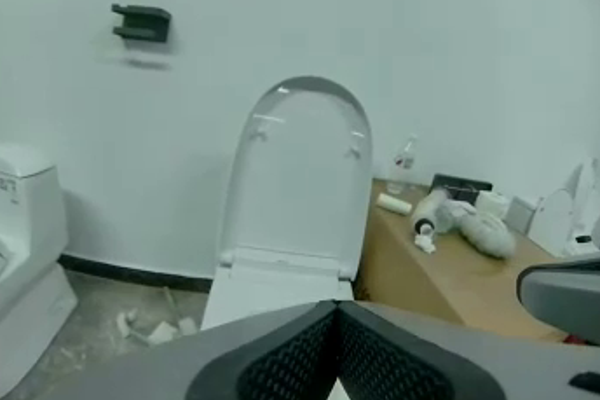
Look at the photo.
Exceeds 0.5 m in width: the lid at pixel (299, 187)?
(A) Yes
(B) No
(B)
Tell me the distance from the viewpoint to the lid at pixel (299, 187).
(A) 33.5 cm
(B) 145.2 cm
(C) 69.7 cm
(C)
